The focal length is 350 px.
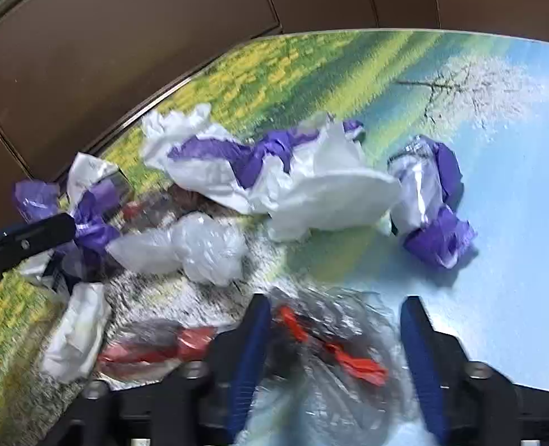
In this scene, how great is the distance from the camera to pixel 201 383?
7.5 cm

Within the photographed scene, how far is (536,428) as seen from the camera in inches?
2.10

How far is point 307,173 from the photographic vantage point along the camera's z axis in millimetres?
149

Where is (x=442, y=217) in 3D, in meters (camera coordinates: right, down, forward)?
(0.069, -0.002, 0.131)

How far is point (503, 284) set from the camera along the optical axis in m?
0.12

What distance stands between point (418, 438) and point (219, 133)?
8.17 inches

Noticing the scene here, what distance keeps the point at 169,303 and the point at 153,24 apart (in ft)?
1.73

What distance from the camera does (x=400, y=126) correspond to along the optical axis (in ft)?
0.72

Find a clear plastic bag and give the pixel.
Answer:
(196, 248)

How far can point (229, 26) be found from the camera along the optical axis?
1.943 ft

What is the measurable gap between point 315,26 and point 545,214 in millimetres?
718

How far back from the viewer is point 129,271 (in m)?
0.23

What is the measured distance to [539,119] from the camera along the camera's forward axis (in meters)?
0.17

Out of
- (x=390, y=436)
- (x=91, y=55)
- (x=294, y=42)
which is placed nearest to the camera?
(x=390, y=436)

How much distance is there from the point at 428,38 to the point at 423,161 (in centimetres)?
24.6

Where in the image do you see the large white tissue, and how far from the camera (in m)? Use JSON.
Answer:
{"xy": [326, 187], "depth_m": 0.140}

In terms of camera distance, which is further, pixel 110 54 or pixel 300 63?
pixel 110 54

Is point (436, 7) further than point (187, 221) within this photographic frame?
Yes

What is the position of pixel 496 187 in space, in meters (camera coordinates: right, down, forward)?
(0.116, -0.019, 0.156)
